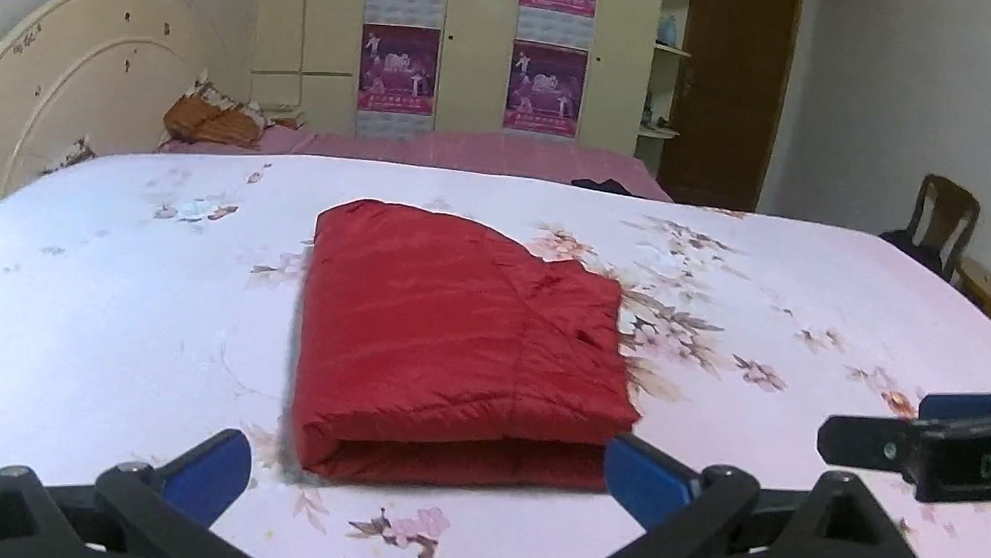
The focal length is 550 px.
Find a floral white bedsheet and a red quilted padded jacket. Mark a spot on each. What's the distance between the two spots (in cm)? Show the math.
Floral white bedsheet: at (76, 322), depth ≈ 43.3 cm
Red quilted padded jacket: at (464, 351), depth ≈ 33.9 cm
Offset in the image plane ≈ 35.3 cm
Depth offset = 43.3 - 33.9 = 9.4 cm
Straight-line distance = √(offset in the image plane² + depth offset²) = √(35.3² + 9.4²) = 36.5 cm
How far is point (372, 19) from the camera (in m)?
2.481
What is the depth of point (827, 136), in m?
2.675
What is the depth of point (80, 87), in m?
1.211
